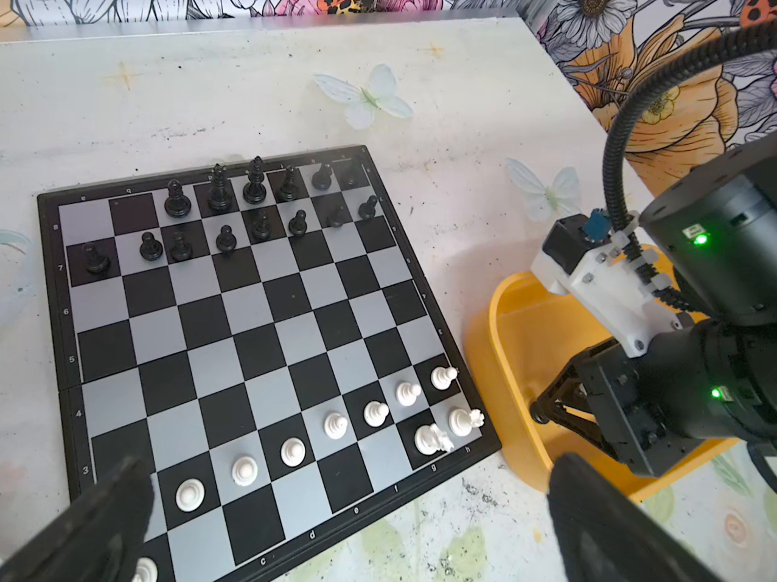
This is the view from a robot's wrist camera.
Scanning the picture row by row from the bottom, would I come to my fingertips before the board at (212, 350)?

Yes

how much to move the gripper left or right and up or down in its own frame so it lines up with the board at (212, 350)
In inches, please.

3.9 in left, 4.2 in down

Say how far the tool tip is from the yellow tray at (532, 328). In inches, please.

13.6 in

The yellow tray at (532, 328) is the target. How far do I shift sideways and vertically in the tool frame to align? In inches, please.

6.9 in right, 6.0 in down

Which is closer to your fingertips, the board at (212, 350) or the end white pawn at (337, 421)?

The end white pawn

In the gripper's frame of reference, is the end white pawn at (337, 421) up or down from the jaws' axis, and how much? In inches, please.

5.3 in down

